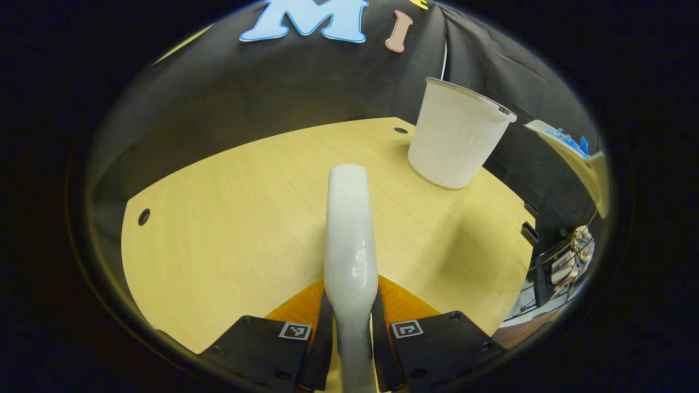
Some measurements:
Q: Is it more than 80 centimeters from the camera to the point at (325, 153)? True or false?
A: False.
Q: Distance from camera: which is greater, the point at (274, 184) or the point at (253, 287)? Reply in plain English.
A: Out of the point at (274, 184) and the point at (253, 287), the one further from the camera is the point at (274, 184).
Q: Is the point at (302, 190) at less than 44 centimeters from the camera? True or false?
A: True.
Q: Where along the depth axis is the point at (396, 297), counting from the camera? (in centimeters) Reply in plain English.
A: Seen from the camera, the point at (396, 297) lies at a depth of 10.3 centimeters.
Q: what is distance of the point at (379, 287) to the camera
(in centimeters) Reply in plain English.
A: Measured from the camera, the point at (379, 287) is 12.0 centimeters away.
